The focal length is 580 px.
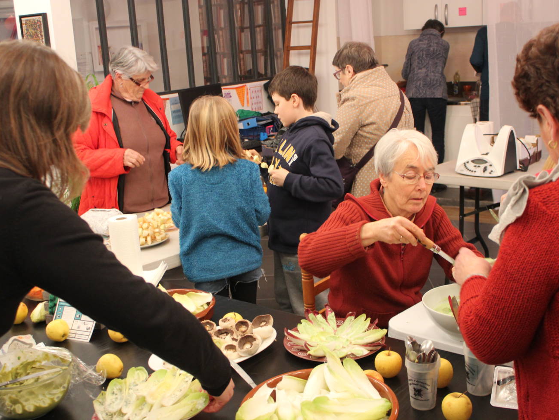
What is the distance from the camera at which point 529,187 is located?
103 centimetres

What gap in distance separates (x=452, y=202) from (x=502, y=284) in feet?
17.9

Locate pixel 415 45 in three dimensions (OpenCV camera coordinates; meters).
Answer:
(1.54, -1.86, 6.60)

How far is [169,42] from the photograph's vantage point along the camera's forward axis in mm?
6377

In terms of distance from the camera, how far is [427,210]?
212cm

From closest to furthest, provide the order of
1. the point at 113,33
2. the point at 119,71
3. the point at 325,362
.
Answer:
the point at 325,362 → the point at 119,71 → the point at 113,33

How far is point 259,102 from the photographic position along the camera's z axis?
694 cm

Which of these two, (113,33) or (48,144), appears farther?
(113,33)

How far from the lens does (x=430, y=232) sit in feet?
7.01

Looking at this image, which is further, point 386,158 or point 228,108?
point 228,108

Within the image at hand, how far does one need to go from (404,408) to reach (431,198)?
101 cm

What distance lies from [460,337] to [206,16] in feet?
18.7

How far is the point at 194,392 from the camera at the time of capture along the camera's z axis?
1331 millimetres

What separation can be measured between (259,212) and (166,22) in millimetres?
4339

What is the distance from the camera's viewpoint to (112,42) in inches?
226

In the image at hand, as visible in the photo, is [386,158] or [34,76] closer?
[34,76]

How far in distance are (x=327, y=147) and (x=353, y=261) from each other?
3.11ft

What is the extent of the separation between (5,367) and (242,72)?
5932 millimetres

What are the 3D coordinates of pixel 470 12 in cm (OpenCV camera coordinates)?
(226, -233, 685)

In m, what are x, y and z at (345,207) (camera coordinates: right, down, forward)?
(0.24, -0.01, 2.13)

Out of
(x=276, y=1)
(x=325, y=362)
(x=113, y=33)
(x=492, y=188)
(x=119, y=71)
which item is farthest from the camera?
(x=276, y=1)

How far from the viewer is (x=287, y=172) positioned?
2816 millimetres

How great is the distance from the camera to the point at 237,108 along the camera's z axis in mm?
6572
